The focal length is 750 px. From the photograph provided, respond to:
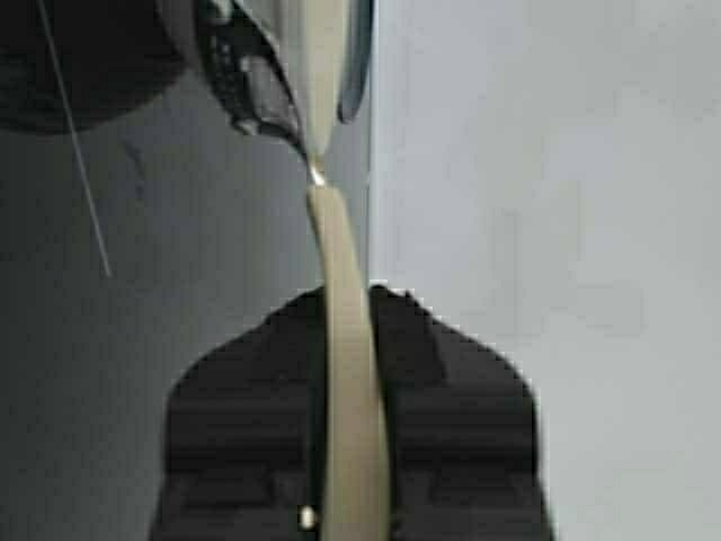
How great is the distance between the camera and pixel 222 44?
16.5cm

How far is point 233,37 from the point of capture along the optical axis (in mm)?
161

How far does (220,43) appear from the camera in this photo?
16.5 cm
